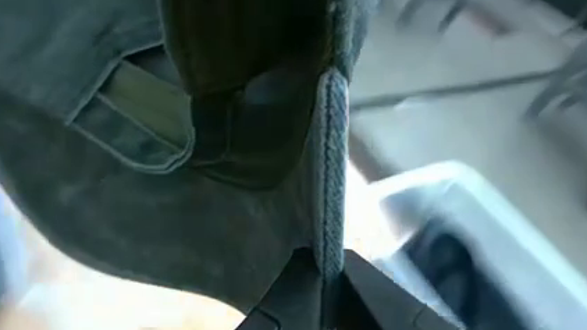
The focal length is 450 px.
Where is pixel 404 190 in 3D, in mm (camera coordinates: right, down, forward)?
(121, 28, 497)

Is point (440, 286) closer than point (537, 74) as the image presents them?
Yes

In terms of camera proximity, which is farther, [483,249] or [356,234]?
[483,249]

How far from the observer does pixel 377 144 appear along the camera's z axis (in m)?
2.43

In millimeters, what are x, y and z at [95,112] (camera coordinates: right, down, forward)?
(-78, -21, 180)

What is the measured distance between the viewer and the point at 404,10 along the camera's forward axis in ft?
12.54

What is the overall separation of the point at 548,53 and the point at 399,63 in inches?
63.55

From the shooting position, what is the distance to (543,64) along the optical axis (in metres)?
3.93

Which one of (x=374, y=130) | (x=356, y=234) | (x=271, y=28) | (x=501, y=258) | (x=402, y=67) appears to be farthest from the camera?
(x=402, y=67)

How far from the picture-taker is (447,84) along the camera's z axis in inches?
125.58

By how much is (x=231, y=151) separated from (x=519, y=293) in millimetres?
456

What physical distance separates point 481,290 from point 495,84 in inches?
130.47

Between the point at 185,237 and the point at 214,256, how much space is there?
1.5 centimetres

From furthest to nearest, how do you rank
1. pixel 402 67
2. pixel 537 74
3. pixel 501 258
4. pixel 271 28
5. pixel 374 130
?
1. pixel 537 74
2. pixel 402 67
3. pixel 374 130
4. pixel 501 258
5. pixel 271 28

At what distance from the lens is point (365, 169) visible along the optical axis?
87.71 inches

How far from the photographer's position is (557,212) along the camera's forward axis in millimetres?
2495

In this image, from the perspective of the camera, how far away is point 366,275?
8.9 cm

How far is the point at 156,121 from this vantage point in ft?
0.59

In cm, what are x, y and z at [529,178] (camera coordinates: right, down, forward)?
(137.9, 8.4, 264.4)

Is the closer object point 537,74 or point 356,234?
point 356,234

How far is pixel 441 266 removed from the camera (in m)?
0.51

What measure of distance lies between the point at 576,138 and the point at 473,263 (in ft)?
10.59

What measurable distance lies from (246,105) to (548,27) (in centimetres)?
445.8
